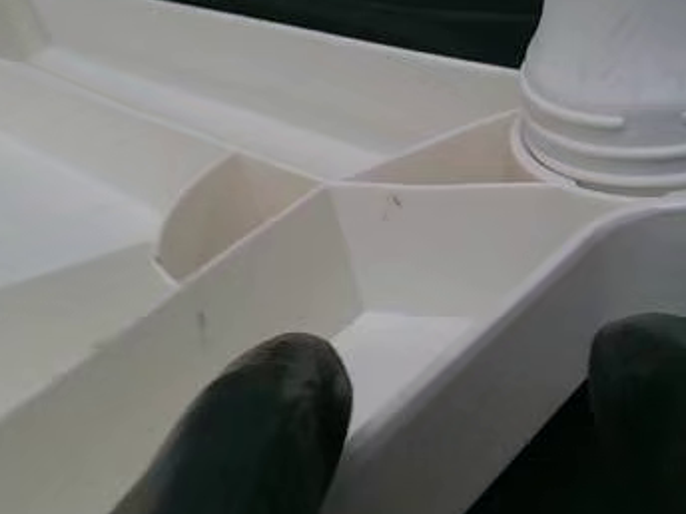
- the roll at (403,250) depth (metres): Can't see any roll
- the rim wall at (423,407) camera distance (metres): 0.102
